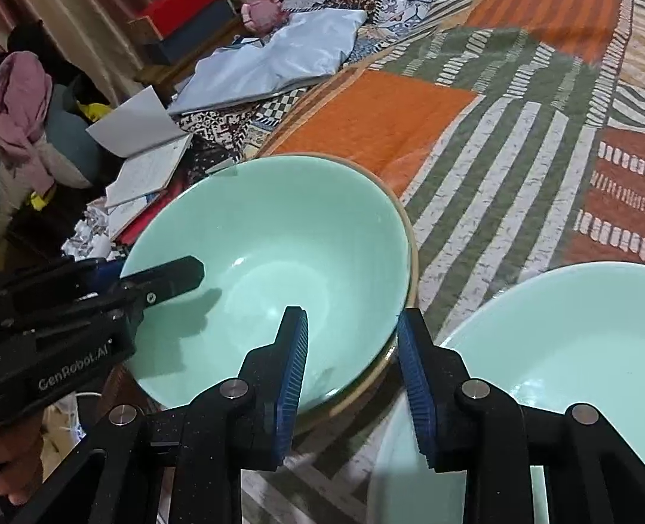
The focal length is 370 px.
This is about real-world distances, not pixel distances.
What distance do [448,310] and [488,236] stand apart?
0.048 m

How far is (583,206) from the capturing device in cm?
17.2

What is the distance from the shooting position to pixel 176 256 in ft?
0.646

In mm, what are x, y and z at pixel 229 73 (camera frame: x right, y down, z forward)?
(-208, -401, 706)

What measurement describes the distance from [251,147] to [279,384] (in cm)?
59.7

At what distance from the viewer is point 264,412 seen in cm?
7.7

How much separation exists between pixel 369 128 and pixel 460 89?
0.281 ft

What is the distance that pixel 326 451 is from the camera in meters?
0.159

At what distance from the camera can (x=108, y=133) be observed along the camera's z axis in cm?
62.7

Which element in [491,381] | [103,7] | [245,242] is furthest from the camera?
[103,7]

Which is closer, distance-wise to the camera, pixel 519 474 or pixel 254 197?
pixel 519 474

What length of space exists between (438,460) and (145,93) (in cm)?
68.1

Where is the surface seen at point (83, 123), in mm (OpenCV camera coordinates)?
(-692, -374, 839)

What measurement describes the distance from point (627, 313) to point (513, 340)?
0.058 metres

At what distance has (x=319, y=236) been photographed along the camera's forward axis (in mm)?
197

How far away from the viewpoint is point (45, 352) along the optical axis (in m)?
0.098

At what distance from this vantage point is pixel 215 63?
29.79 inches

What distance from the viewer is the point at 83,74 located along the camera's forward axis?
0.965 metres

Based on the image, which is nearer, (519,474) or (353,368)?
(519,474)

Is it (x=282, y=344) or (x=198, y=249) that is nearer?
(x=282, y=344)

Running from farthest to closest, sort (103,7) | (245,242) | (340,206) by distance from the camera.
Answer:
(103,7), (245,242), (340,206)

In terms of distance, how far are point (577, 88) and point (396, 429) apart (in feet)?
0.935

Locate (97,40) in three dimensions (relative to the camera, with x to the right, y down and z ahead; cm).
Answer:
(-95.3, -87.5, 110.5)
